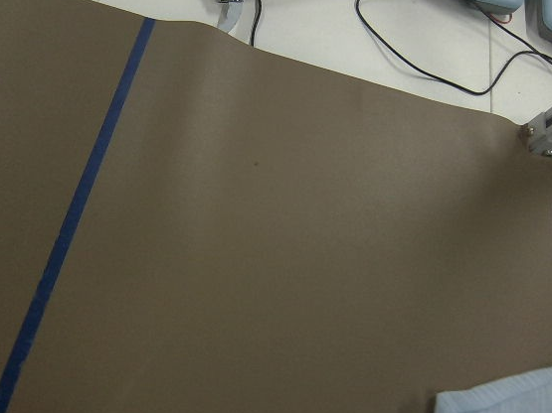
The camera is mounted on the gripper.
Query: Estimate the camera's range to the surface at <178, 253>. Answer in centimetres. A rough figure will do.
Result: 33 cm
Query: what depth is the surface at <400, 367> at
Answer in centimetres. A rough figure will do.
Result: 33 cm
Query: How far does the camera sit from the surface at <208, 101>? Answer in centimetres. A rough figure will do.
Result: 39 cm
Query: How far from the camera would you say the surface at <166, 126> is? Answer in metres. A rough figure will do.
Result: 0.37 m
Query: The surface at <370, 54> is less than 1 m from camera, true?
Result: yes
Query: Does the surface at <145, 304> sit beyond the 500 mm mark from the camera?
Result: no
